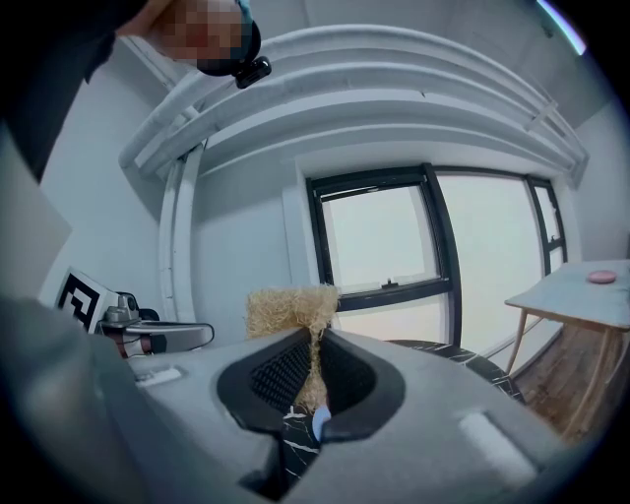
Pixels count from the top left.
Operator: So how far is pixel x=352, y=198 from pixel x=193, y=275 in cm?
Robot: 123.3 centimeters
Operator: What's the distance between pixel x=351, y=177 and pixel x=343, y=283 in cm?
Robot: 75.7 centimeters
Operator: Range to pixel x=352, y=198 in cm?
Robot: 103.3 centimeters
